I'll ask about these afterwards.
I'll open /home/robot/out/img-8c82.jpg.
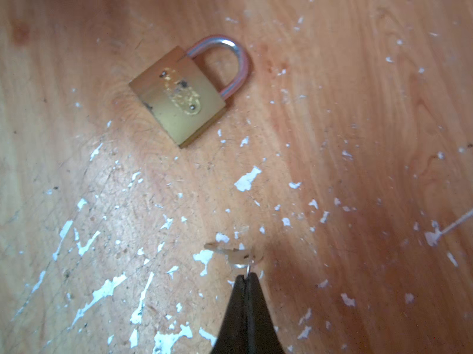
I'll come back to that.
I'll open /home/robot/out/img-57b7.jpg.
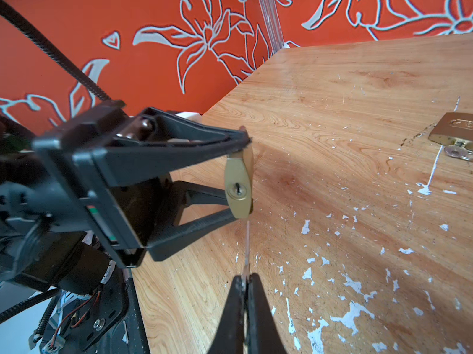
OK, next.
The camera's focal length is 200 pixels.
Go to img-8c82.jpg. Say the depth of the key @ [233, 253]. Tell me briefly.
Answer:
13.2 centimetres.
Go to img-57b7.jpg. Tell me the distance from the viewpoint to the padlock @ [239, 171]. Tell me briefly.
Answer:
Somewhere near 12.5 centimetres.
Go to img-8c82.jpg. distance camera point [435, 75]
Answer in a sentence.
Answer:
The camera is 14.9 centimetres from point [435, 75].
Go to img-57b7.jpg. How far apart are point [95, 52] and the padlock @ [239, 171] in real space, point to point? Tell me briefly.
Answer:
Estimated: 57.1 centimetres.
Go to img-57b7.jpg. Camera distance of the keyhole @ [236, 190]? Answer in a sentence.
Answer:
Its depth is about 13.2 centimetres.
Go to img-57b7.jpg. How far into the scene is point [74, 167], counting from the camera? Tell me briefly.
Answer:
Looks like 10.8 centimetres.
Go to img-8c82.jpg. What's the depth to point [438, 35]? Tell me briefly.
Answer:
Approximately 15.1 centimetres.
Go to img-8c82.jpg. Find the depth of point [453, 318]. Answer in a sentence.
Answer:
It's roughly 13.6 centimetres from the lens.
